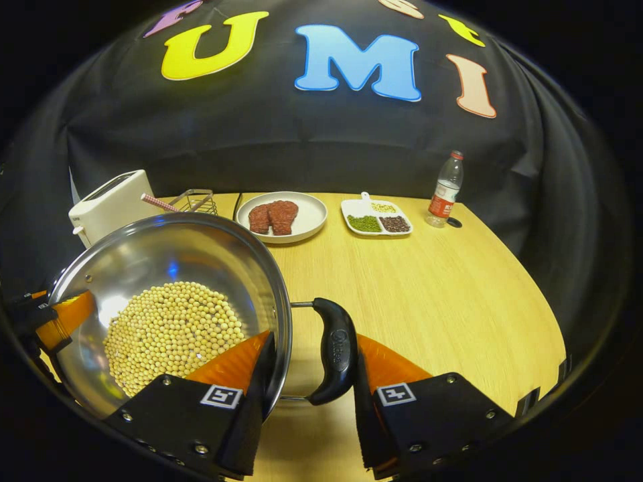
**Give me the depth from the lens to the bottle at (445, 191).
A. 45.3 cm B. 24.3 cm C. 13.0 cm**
A

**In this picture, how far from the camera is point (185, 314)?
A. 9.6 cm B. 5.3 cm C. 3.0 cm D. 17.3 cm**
D

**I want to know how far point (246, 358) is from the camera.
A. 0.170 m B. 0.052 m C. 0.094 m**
C

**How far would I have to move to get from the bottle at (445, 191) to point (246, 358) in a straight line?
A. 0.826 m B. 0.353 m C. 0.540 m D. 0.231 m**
C

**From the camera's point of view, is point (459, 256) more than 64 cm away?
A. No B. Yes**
A

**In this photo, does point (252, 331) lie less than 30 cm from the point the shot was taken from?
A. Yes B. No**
A

